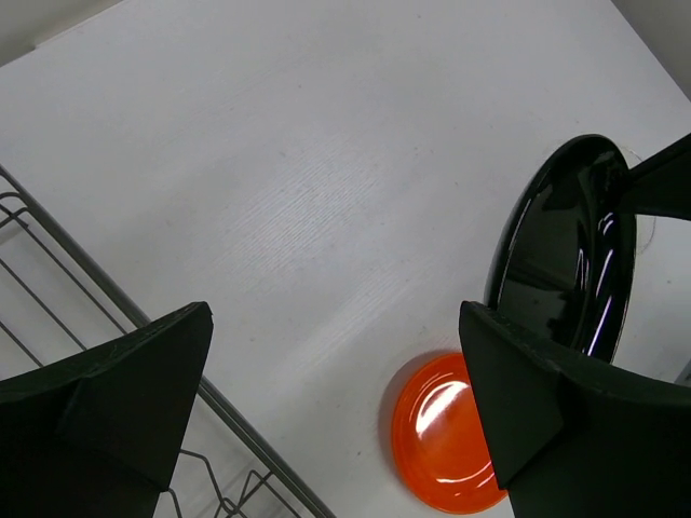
Prompt: Depth estimate for the orange plate at (437,439), please.
Response: 16.1 inches

Prompt: Is the orange plate at (437,439) left or right of the robot hand?
Response: right

